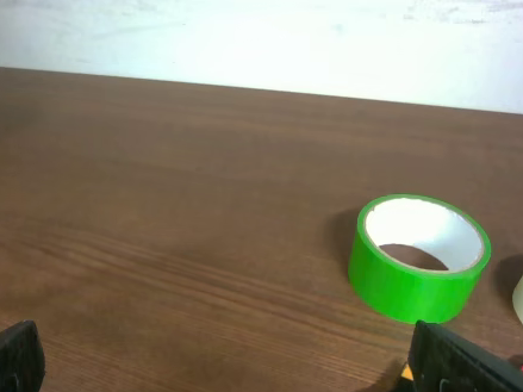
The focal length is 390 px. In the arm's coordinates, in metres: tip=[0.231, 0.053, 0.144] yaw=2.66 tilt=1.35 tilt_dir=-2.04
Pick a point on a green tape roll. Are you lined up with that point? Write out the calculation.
Green tape roll: pixel (412, 293)
Where the gripper would land if lowered vertically: below the image
Error right in the image ≈ 0.117 m
Error up in the image ≈ 0.113 m
Image right, in the arm's axes = (cos(yaw), sin(yaw)) = (cos(2.66), sin(2.66)) = (-0.886, 0.463)
Image up, in the arm's axes = (-sin(yaw), cos(yaw)) = (-0.463, -0.886)
Move = error right × image right + error up × image up = 0.117 × (-0.886, 0.463) + 0.113 × (-0.463, -0.886) = (-0.156, -0.046) m
New position = tip + move = (0.231, 0.053) + (-0.156, -0.046) = (0.075, 0.007) m
Distance to move = √((-0.156)² + (-0.046)²) = 0.163 m
Lined up (within 0.02 m)? 0.163 ≥ 0.02, so no
